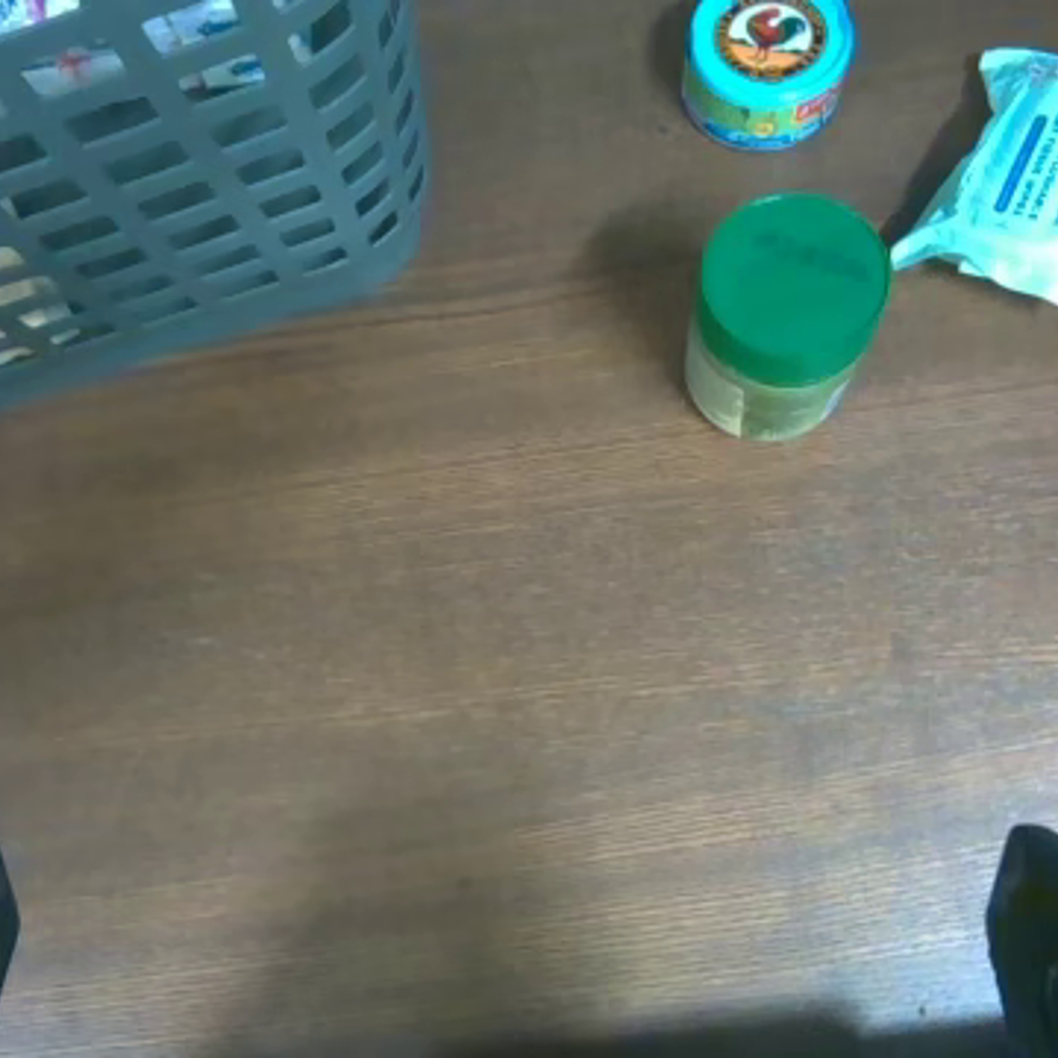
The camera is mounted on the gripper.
Operator: Would turning the camera left reduce the error in centring the small round tin seen at [771, 45]?
Robot: No.
Operator: Assuming grippers parked at each side edge of the image and the closer one picks things up, will the right gripper pick up the green-lidded jar seen at [797, 274]?
Robot: Yes.
Operator: A person stands in front of the camera, facing it. Which of their hands, left or right, is nearer to the green-lidded jar seen at [797, 274]?
Robot: Left.
